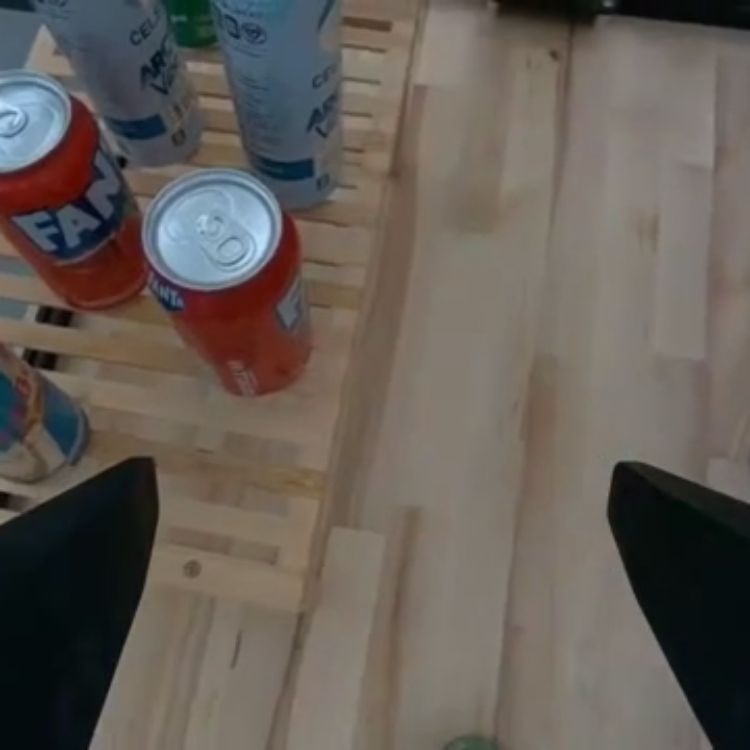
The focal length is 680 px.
1. Which side of the red aluminium can at pixel (40,180) do I nudge, left or right, so it ends up closer to the middle of the image?
left
2. In which direction, right or left, would the red aluminium can at pixel (40,180) travel across the frame if it were taken away from the middle?
left
